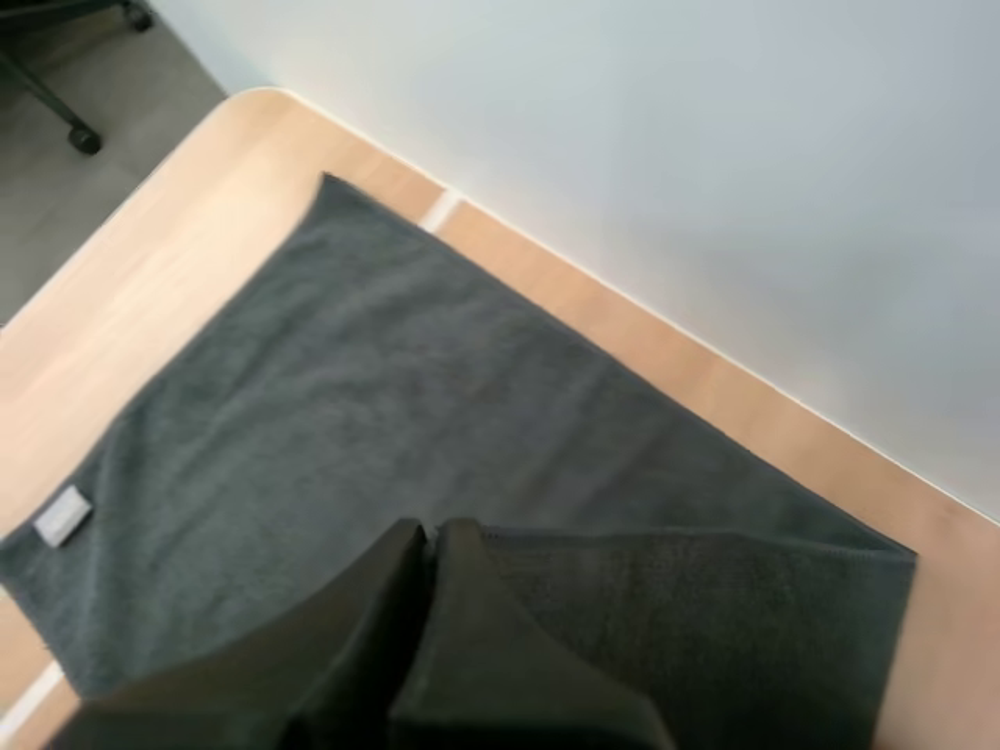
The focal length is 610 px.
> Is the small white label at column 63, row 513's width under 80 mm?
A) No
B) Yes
B)
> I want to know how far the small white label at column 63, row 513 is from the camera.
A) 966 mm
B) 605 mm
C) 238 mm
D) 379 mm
D)
